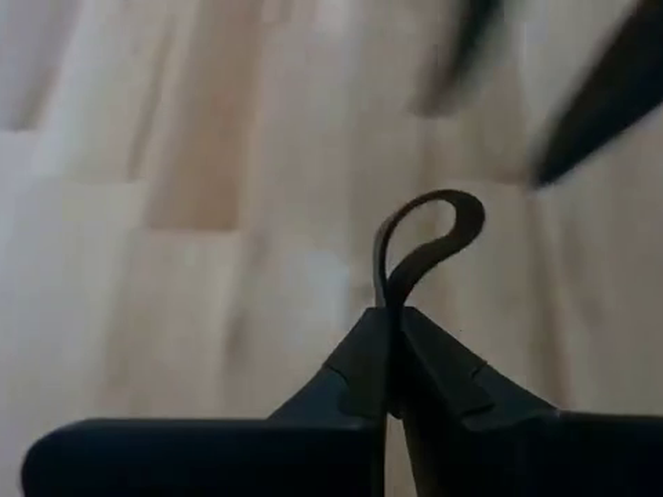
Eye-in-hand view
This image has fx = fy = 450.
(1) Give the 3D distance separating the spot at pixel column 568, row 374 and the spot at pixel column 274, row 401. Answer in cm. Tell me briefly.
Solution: roughly 11.2 cm
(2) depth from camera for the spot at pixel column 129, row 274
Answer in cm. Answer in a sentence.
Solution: Its depth is about 17.7 cm.
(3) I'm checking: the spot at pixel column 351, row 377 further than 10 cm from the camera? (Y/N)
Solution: N
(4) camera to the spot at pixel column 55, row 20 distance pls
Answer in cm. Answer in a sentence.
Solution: I'd say 22.2 cm.
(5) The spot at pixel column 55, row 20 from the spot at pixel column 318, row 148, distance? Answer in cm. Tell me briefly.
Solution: About 14.6 cm, straight-line.
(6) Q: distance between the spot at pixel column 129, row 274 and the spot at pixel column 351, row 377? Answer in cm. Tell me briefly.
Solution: ~13.6 cm
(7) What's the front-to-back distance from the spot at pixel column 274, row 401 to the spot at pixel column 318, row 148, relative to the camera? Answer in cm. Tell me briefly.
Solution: Approximately 4.0 cm.
